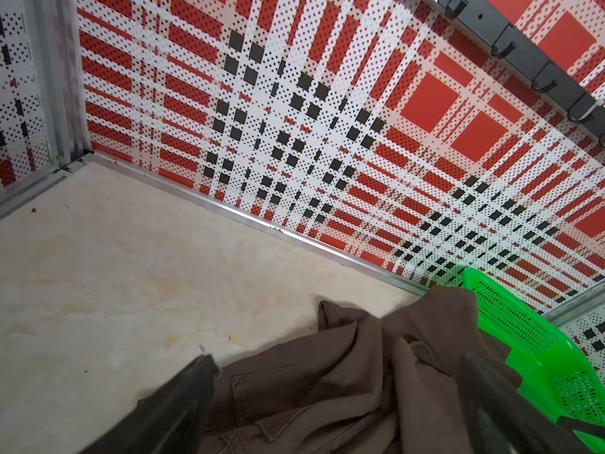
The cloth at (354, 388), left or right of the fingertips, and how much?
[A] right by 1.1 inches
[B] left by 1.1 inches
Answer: A
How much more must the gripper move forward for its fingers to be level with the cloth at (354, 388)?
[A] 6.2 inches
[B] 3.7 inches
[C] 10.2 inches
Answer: A
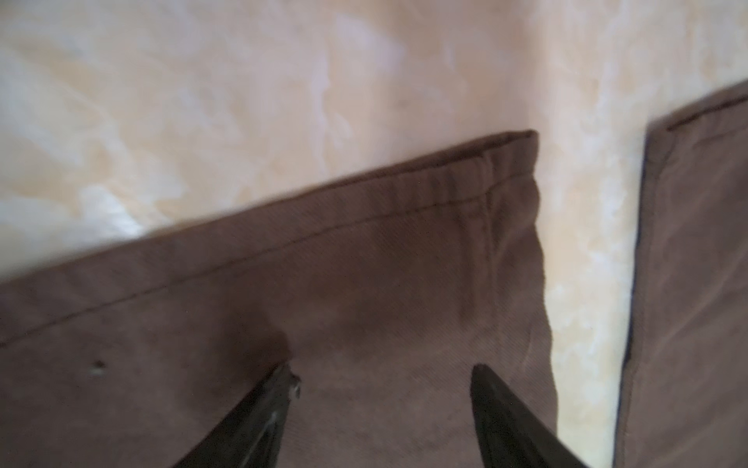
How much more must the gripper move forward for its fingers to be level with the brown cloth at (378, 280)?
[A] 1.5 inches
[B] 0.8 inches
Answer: B
